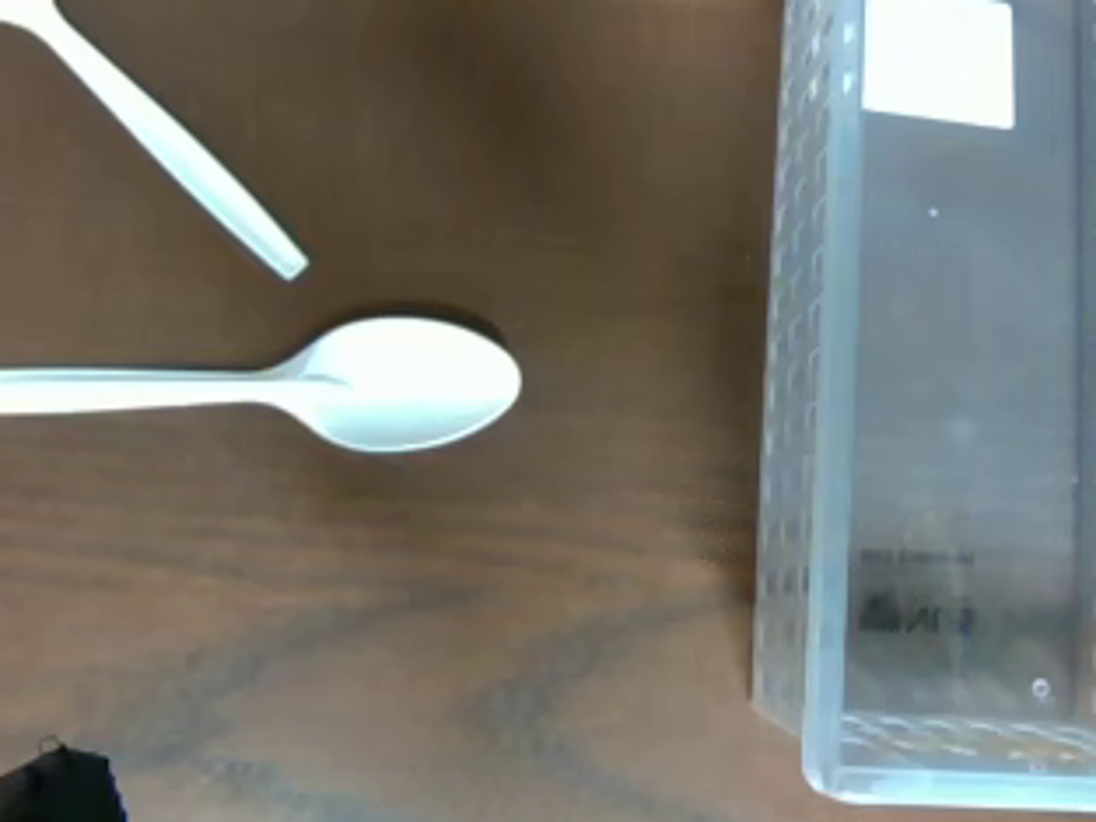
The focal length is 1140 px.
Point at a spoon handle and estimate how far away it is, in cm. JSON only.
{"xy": [187, 162], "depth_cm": 31.8}
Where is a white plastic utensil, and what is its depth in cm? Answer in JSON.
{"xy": [404, 383], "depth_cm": 31.5}
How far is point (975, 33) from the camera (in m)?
0.377
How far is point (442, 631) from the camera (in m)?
0.313
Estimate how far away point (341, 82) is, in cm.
33.3
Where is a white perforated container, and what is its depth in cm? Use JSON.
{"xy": [1048, 522], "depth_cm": 35.2}
